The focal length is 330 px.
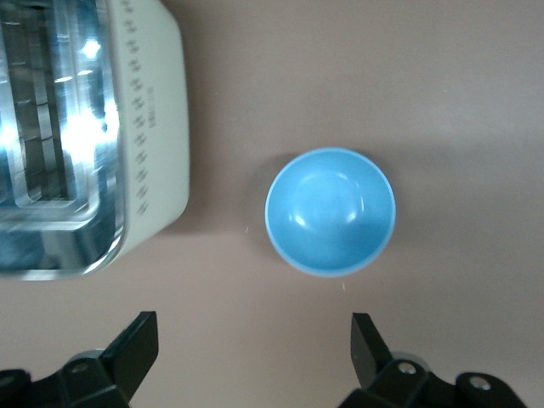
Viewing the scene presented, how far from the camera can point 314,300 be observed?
40.9 cm

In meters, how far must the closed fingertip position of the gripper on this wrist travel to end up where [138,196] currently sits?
0.13

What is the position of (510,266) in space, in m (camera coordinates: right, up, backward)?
(0.283, -0.071, -0.392)

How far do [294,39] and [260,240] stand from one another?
0.23 metres

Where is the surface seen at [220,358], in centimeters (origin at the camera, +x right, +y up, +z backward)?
(-7.0, -19.5, -42.6)

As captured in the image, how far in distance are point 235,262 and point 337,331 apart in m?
0.16

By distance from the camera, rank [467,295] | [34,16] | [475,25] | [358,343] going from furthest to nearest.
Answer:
1. [467,295]
2. [475,25]
3. [34,16]
4. [358,343]

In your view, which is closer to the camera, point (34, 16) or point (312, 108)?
point (34, 16)

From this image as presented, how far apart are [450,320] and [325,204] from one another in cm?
21.9

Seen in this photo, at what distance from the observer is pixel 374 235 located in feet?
1.17

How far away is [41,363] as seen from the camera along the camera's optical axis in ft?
1.44

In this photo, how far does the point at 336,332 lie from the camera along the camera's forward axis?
41.4 cm

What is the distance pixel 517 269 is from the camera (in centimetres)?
39.2

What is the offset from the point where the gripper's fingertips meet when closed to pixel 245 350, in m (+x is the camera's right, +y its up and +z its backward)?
(-0.028, -0.122, -0.258)

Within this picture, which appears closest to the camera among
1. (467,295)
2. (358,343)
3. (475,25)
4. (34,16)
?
(358,343)

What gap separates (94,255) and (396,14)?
14.79 inches

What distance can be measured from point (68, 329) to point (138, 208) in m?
0.30

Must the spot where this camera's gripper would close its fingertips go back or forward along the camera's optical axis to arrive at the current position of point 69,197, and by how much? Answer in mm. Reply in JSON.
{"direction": "forward", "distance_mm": 58}

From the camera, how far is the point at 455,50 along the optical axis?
358mm

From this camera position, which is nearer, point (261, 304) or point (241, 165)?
point (241, 165)

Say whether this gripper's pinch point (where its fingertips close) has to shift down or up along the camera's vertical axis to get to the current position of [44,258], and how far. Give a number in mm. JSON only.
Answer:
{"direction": "up", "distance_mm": 27}

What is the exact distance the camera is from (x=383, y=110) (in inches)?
14.60

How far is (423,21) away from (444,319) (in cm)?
34.8

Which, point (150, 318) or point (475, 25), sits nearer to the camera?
point (150, 318)

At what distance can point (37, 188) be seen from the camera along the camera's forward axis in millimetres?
225

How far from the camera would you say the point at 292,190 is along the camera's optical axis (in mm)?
362

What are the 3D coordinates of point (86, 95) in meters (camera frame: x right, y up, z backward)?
(-0.118, 0.070, -0.205)
